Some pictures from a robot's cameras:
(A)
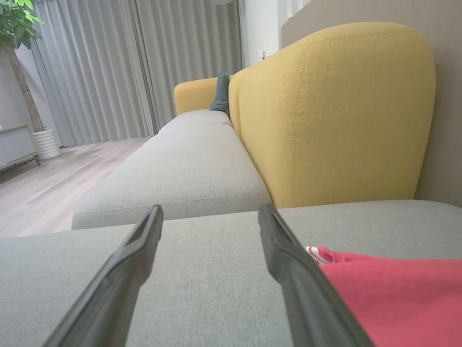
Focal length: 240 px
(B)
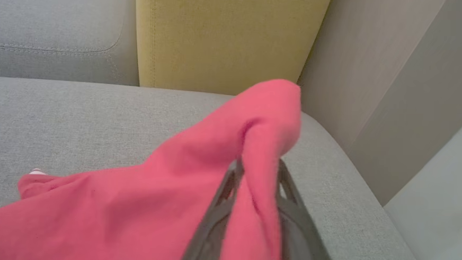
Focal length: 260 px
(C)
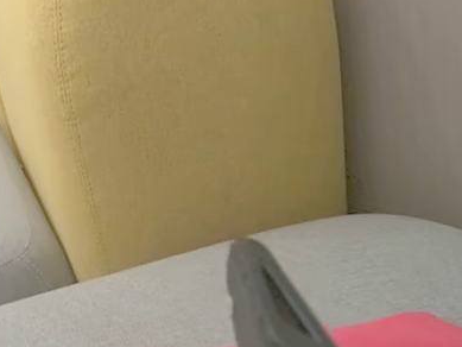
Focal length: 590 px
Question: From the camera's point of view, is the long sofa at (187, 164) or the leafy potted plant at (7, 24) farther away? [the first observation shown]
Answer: The leafy potted plant

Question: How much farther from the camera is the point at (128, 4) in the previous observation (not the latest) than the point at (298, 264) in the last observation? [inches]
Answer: 9.2 inches

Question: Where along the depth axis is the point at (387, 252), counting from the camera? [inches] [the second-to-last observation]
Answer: 9.3 inches

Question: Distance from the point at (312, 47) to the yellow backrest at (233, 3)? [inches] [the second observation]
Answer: 8.2 inches

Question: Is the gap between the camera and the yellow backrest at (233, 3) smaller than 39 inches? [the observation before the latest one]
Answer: Yes

